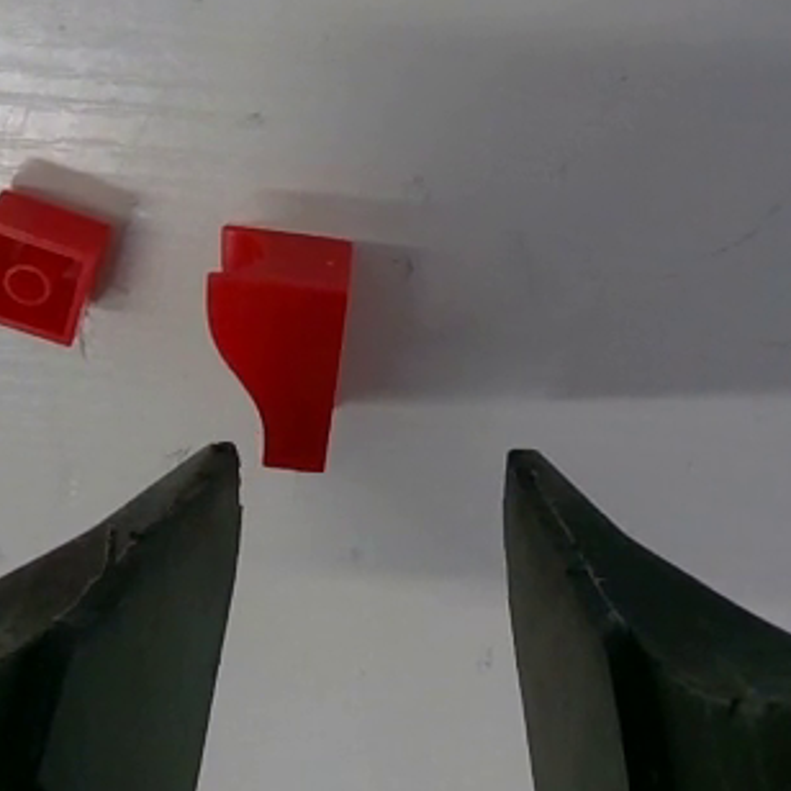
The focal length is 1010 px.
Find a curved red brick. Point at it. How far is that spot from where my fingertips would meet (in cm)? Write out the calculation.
Where the fingertips would meet: at (366, 469), depth ≈ 14.9 cm
Curved red brick: at (283, 345), depth ≈ 14.2 cm
Forward = object depth − fingertip depth = 14.2 − 14.9 = -0.7 cm
Right of the fingertips ≈ -1.1 cm
Down from the fingertips ≈ -1.8 cm
Straight-line distance = √(forward² + right² + down²) = √((-0.7)² + (-1.1)² + (-1.8)²) = 2.2 cm
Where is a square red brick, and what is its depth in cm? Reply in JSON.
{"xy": [37, 268], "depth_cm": 13.8}
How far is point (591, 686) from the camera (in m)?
0.076
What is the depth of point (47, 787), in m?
0.074
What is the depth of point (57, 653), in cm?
7.7
